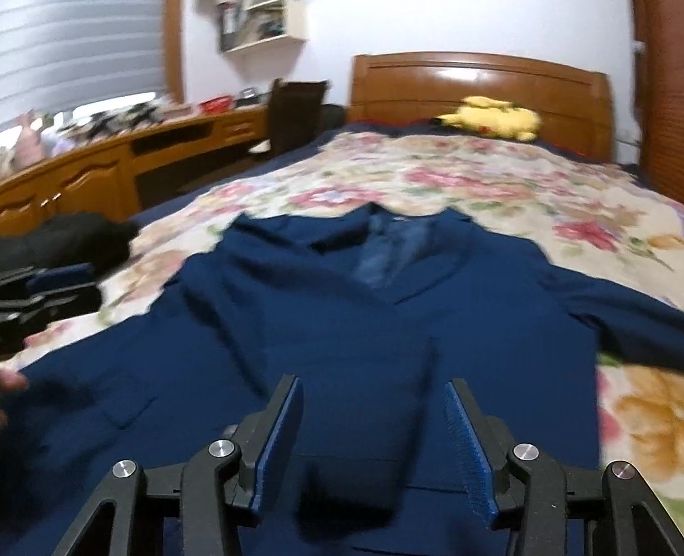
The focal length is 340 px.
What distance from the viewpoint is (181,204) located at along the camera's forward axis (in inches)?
32.70

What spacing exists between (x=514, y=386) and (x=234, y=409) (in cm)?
19.8

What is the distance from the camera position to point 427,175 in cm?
92.8

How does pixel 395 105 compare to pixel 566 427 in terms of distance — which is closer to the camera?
pixel 566 427

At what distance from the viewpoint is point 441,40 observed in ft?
5.005

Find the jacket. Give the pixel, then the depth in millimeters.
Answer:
[382, 316], 303 millimeters

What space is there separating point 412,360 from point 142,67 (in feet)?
6.916

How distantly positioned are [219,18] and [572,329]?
2.509 meters

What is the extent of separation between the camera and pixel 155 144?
4.175ft

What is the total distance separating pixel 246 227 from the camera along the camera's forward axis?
43.1cm

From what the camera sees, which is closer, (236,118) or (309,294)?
(309,294)

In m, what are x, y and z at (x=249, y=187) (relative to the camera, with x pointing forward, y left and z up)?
(0.920, 0.261, 0.253)

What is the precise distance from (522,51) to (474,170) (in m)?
1.072

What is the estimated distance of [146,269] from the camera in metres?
0.482

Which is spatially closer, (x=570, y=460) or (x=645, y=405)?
(x=570, y=460)

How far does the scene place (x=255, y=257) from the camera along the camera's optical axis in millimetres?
355

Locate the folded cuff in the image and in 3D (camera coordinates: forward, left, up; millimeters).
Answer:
(365, 428), at (176, -12, -82)

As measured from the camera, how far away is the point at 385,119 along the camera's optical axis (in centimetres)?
174.3

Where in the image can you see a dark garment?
[75, 238]

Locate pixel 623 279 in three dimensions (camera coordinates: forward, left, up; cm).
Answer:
(34.7, -37.3, 0.3)
